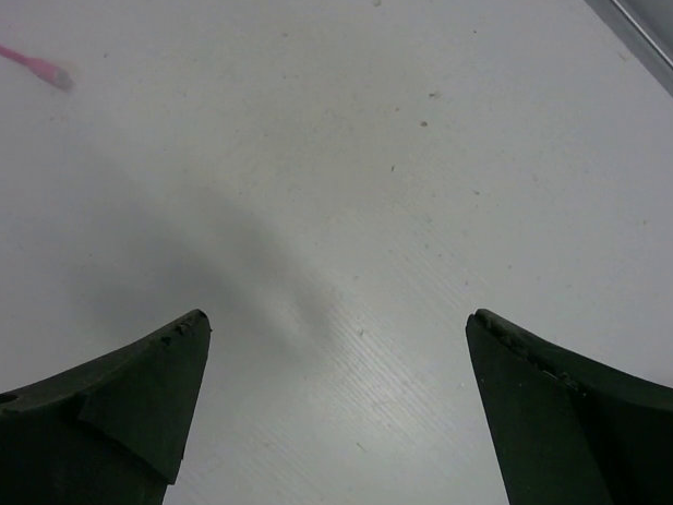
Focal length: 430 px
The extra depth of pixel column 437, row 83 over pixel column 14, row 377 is 7.5 cm.
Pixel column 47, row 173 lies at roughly 29.1 cm from the camera.
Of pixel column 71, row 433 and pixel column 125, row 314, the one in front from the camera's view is pixel column 71, row 433.
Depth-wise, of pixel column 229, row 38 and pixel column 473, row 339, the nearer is pixel column 473, row 339.
